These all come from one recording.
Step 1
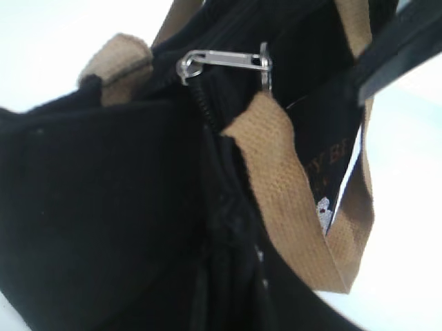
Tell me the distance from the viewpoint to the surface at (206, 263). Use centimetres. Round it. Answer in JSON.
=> {"value_cm": 9}
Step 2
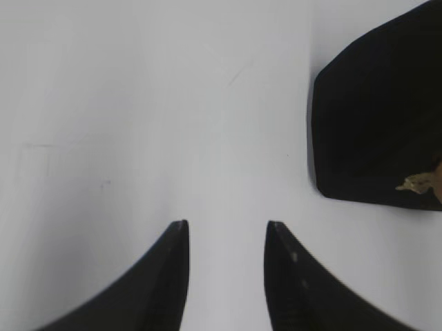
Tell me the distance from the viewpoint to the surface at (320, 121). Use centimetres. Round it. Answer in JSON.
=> {"value_cm": 33}
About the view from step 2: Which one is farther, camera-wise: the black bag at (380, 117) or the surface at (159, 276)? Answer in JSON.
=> {"value": "black bag at (380, 117)"}
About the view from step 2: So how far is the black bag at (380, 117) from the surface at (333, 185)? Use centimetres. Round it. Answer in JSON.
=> {"value_cm": 8}
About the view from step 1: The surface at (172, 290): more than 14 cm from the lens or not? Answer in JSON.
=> {"value": false}
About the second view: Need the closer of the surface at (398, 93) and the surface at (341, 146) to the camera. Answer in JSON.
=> {"value": "surface at (398, 93)"}
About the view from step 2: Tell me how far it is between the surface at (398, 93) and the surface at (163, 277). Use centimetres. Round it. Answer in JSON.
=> {"value_cm": 23}
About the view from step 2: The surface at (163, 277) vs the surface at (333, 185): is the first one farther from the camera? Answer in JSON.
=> {"value": false}
